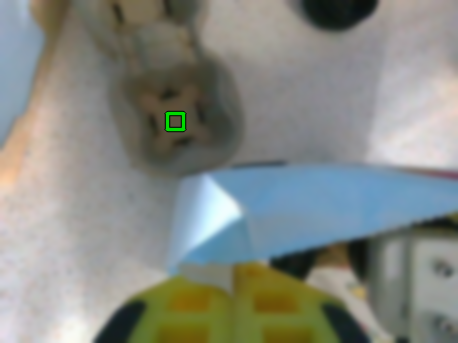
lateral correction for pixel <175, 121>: 5.6cm left
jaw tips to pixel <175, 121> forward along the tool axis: 19.2cm
